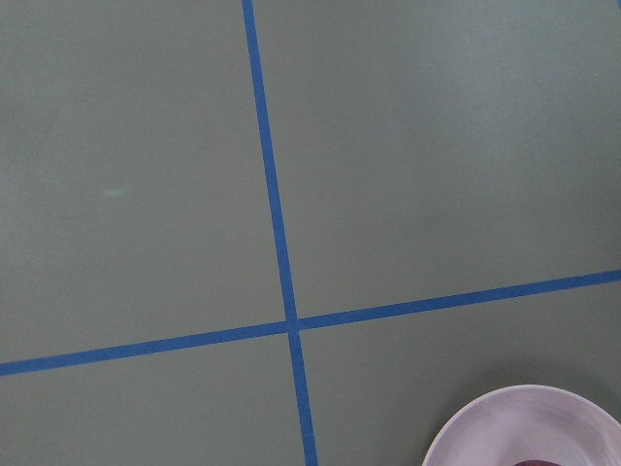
How far is the spot at pixel (125, 429) from where the picture was taken?
A. 371 mm
B. 800 mm
C. 3716 mm
D. 1724 mm
A. 371 mm

Depth reading at the spot at pixel (100, 253)?
A. 401 mm
B. 794 mm
C. 1574 mm
A. 401 mm

Using depth, how far is the spot at pixel (100, 253) from the spot at pixel (52, 431)?
A. 151 mm
B. 84 mm
A. 151 mm

quick q: the spot at pixel (52, 431) under 500 mm from the cam?
A. Yes
B. No
A. Yes

Say the depth of the spot at pixel (244, 325).
A. 98 mm
B. 49 mm
C. 196 mm
D. 393 mm
D. 393 mm

What's the length of the vector from the spot at pixel (529, 450) to the spot at pixel (244, 325)?
A. 124 mm
B. 260 mm
C. 86 mm
D. 180 mm
B. 260 mm

Checking: how far is the spot at pixel (125, 429) from the spot at pixel (79, 320)?
A. 100 mm
B. 23 mm
C. 48 mm
D. 11 mm
A. 100 mm

What's the camera's distance to the spot at pixel (529, 450)?
A. 1428 mm
B. 729 mm
C. 372 mm
C. 372 mm

